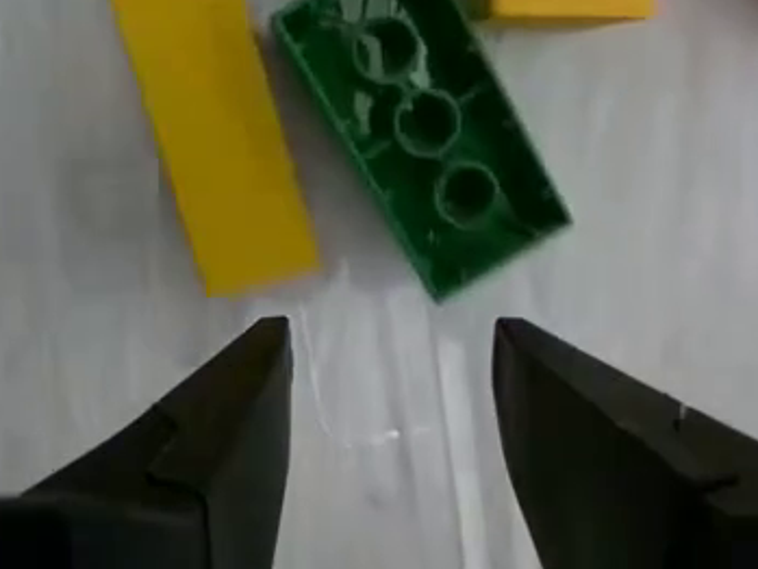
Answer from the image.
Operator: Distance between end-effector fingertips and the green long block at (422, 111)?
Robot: 5.2cm.
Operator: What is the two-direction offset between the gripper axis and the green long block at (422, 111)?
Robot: Right: 1.1cm; up: 3.0cm.
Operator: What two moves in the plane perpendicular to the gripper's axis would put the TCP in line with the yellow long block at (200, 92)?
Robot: Left: 3.2cm; up: 3.4cm.
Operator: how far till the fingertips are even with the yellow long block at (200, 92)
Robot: 4.2cm.
